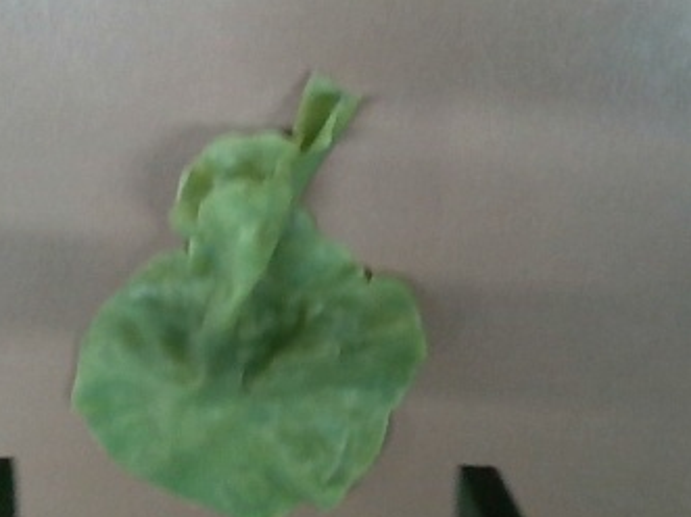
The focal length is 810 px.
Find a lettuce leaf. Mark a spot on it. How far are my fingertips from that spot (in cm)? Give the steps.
Where the fingertips would meet: at (237, 510), depth ≈ 16.4 cm
Lettuce leaf: at (251, 363), depth ≈ 25.4 cm
Forward = object depth − fingertip depth = 25.4 − 16.4 = 9.0 cm
Right of the fingertips ≈ -0.1 cm
Down from the fingertips ≈ -1.2 cm
Straight-line distance = √(forward² + right² + down²) = √(9.0² + (-0.1)² + (-1.2)²) = 9.1 cm
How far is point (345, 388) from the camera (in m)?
0.26
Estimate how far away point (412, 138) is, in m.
0.24
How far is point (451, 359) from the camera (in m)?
0.26
